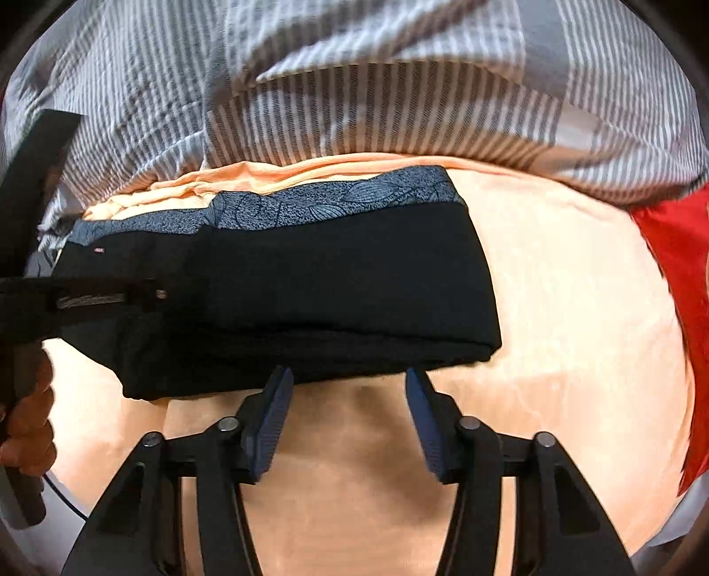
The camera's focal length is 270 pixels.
Estimate the distance from the camera to point 236,82. A rough figure will do.

The depth is 18 cm.

What's the depth to point 235,198? A rough figure will do.

It's about 21 cm away.

Could you estimate how far point 553,306 is from the camera? A rough figure will do.

Roughly 18 cm from the viewpoint.

Is point 185,165 or is point 223,99 the farther one from the camera?

Point 185,165 is further.

